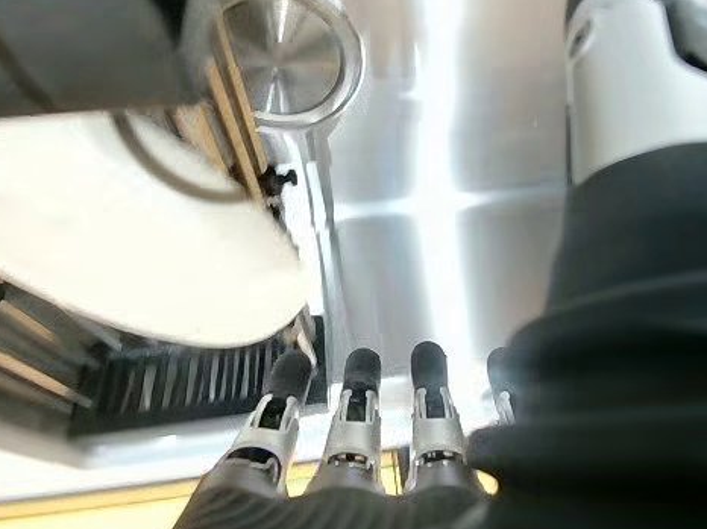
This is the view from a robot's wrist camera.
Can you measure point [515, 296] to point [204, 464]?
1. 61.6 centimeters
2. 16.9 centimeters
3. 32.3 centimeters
3. 32.3 centimeters
